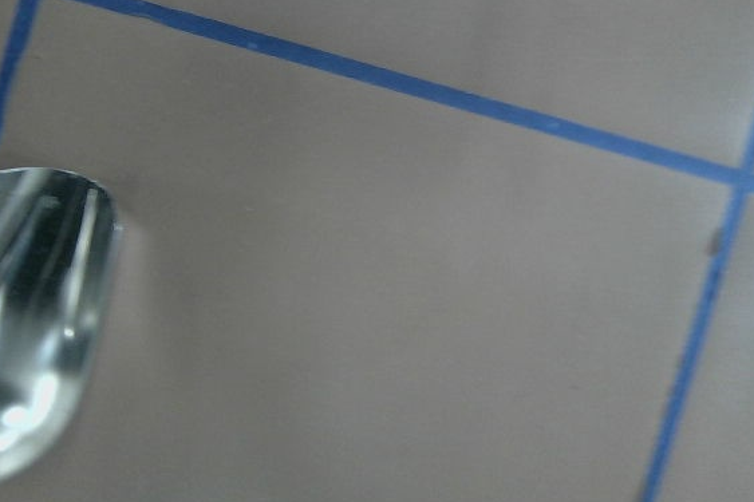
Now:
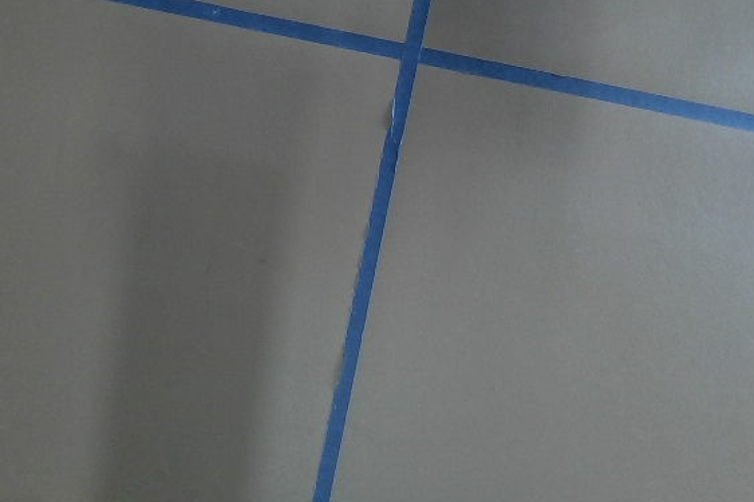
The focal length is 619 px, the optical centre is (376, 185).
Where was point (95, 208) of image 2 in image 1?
[418, 326]
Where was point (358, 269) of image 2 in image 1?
[674, 397]
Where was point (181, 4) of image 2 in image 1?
[521, 115]
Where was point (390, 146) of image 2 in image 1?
[715, 274]
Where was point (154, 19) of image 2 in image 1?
[492, 129]
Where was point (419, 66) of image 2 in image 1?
[750, 193]
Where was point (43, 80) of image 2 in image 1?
[372, 188]
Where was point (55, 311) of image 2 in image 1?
[369, 432]
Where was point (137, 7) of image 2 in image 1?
[475, 115]
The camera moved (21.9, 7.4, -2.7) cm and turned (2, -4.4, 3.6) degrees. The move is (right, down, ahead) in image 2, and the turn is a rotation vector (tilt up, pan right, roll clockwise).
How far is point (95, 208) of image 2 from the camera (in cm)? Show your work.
Match in image 1: (418, 326)
Lens distortion: small
Corrected for the turn = (418, 326) rotated by (-2, 4.4, -3.6) degrees = (476, 346)
Disparity in x = 476 − 95 = 381 px
Pixels from centre = 476 − 376 = 100 px
Depth = (focal length × move right − pixels from centre × move ahead) / disparity = (619 × 21.9 − 100 × (-2.7)) / 381 = (13556.1 − (-270)) / 381 = 13826.1 / 381 = 36.3 cm
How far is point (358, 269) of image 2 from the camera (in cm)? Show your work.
Match in image 1: (674, 397)
Lens distortion: small
Corrected for the turn = (674, 397) rotated by (-2, 4.4, -3.6) degrees = (754, 409)
Disparity in x = 754 − 358 = 396 px
Pixels from centre = 754 − 376 = 378 px
Depth = (focal length × move right − pixels from centre × move ahead) / disparity = (619 × 21.9 − 378 × (-2.7)) / 396 = (13556.1 − (-1020.6)) / 396 = 14576.7 / 396 = 36.8 cm
